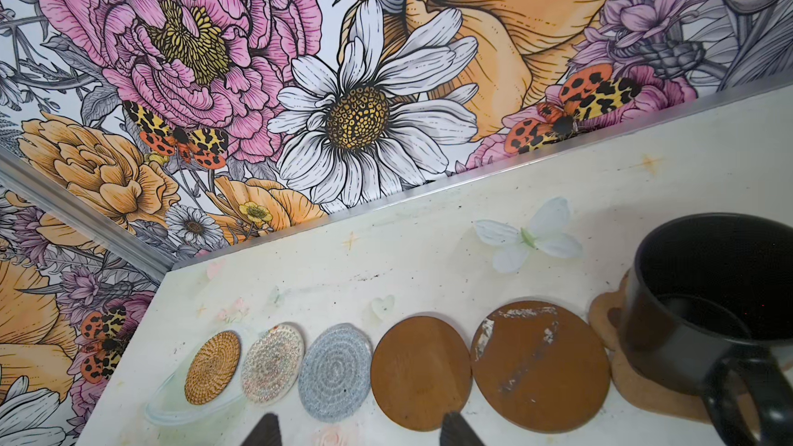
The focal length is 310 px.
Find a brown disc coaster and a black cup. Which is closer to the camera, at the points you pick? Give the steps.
Brown disc coaster: at (421, 379), depth: about 31.6 cm
Black cup: at (715, 320), depth: about 23.5 cm
Compare the depths: 23.5 < 31.6
Closer to the camera: black cup
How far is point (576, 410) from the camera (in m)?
0.247
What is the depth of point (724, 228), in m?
0.193
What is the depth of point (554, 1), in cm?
31.9
